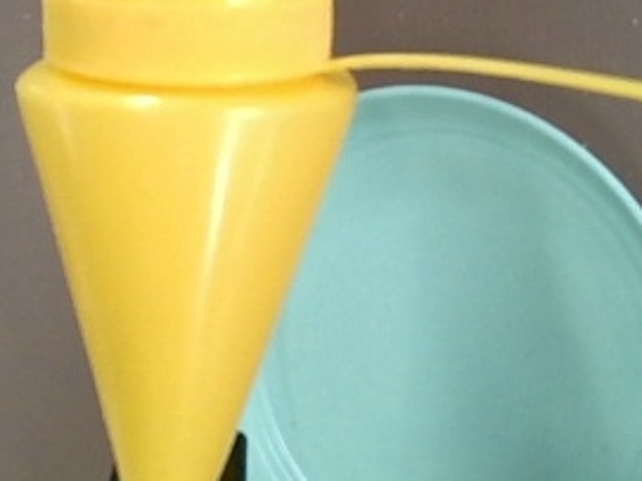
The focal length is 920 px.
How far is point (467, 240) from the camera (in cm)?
33.0
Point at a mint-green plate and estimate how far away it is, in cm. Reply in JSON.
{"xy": [477, 399], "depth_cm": 32.8}
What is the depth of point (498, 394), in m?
0.323
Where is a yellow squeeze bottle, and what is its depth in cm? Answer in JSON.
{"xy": [183, 103], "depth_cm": 10.7}
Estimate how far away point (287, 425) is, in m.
0.372
